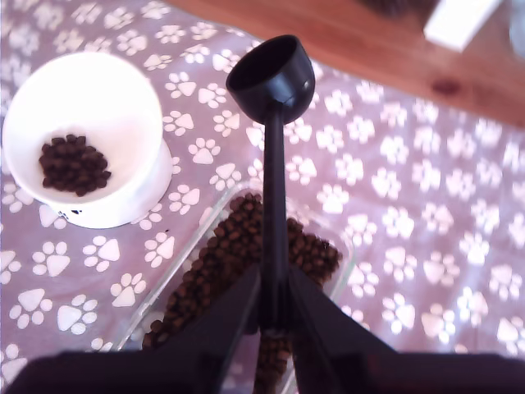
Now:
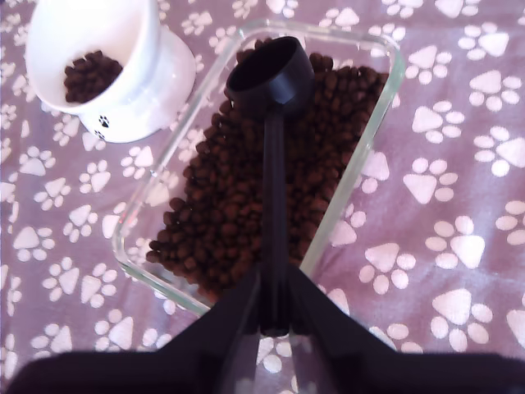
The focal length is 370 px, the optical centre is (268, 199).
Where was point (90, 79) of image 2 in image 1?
[73, 168]
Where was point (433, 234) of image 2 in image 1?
hidden
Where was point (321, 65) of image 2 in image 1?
[295, 228]
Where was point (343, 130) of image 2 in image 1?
hidden
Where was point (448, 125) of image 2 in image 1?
[367, 283]
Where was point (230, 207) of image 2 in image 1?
hidden
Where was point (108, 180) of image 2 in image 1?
[67, 265]
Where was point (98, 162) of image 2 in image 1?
[56, 242]
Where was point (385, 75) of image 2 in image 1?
[341, 256]
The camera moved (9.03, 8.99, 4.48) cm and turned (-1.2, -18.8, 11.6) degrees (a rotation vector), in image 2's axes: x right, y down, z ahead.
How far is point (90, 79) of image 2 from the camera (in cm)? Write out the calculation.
Same point in image 1: (73, 168)
Lens distortion: small
With the camera's turn undone = (73, 168) rotated by (1.2, 18.8, -11.6) degrees = (206, 188)
Shift in x = 206 - 90 = 116 px
Pixels from centre = 206 - 268 = -62 px
Depth = (focal length * move right - pixels from centre * move ahead) / shift = (370 * 9.03 - (-62) * 4.48) / 116 = (3341.1 - (-277.76)) / 116 = 3618.86 / 116 = 31.2 cm
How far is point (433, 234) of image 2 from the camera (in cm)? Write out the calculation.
Same point in image 1: hidden, so can't triangulate
Depth by eye ≈ 22.4 cm
